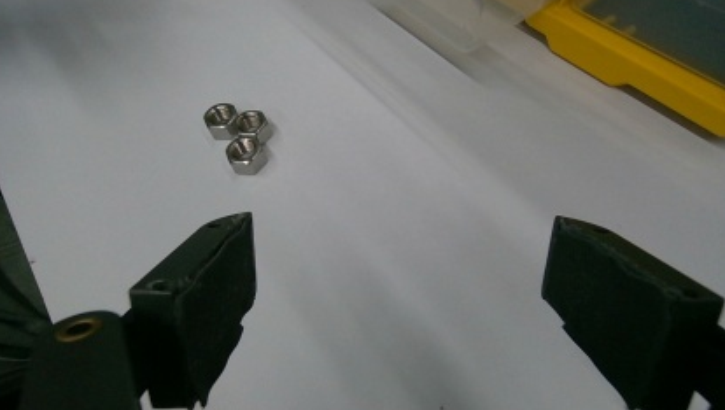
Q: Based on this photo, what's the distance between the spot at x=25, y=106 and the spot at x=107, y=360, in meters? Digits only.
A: 0.325
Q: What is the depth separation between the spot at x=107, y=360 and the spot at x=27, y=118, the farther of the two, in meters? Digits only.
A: 0.219
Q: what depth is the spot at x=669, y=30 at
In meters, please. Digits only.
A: 0.224
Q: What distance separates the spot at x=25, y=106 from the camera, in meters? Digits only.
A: 0.280
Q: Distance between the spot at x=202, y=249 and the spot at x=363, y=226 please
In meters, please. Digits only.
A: 0.137
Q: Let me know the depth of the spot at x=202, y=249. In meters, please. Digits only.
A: 0.076
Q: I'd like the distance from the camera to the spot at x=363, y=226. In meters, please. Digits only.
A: 0.210
